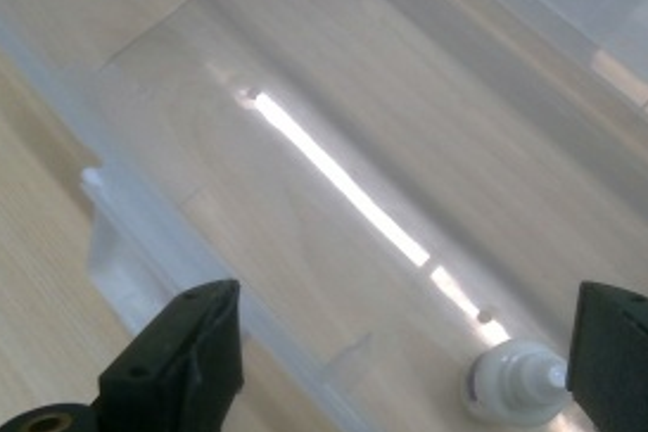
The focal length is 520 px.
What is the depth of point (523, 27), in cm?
27.5
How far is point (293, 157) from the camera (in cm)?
25.9
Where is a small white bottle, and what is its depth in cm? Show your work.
Position in the image: (516, 395)
Edges: (516, 340), (516, 423)
Apparent span = 423 - 340 = 83 px
Actual span ≈ 2.9 cm
Distance from the camera = focal length × actual span / apparent span = 520 × 2.9 / 83 = 18.2 cm
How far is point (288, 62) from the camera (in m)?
0.273
